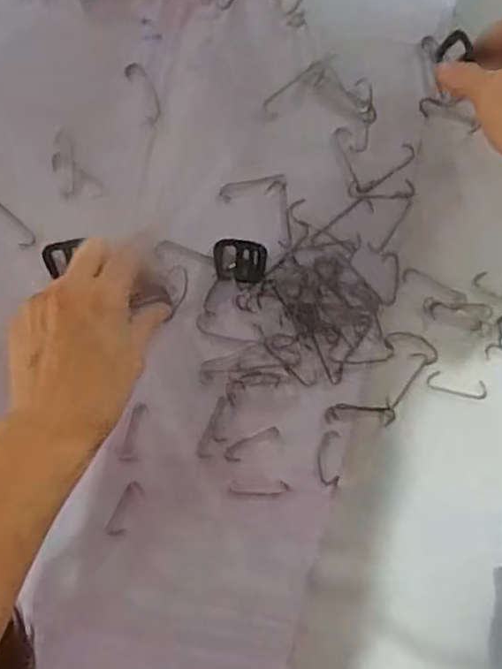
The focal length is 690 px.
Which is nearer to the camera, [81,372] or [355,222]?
[81,372]

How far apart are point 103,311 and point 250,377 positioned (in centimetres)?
13.1

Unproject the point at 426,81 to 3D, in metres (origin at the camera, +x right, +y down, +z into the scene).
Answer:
(0.107, -0.155, 0.423)

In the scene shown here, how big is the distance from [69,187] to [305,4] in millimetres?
180

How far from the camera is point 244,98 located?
41.2cm

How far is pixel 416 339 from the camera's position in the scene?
0.452 m

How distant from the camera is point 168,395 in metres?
0.442

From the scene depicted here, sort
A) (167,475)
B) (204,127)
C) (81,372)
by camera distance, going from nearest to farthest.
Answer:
(81,372) < (204,127) < (167,475)

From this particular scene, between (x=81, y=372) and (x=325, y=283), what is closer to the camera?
(x=81, y=372)

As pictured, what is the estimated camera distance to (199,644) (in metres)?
0.471

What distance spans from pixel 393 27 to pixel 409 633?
0.401 m

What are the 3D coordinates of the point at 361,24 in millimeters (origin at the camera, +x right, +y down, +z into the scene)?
(66, -188, 414)

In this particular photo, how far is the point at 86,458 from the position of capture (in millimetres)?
338

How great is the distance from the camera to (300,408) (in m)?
0.455

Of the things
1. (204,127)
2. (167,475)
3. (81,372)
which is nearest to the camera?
(81,372)

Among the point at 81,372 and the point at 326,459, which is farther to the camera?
the point at 326,459

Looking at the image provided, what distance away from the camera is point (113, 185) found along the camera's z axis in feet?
1.368

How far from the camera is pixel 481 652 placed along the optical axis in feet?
1.627

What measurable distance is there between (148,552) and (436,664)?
21.8 cm

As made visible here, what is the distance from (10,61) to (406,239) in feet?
0.874

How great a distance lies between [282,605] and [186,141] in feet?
1.035

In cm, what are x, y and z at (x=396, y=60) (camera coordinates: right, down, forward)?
(8.8, -16.7, 42.0)

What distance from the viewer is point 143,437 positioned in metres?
0.448
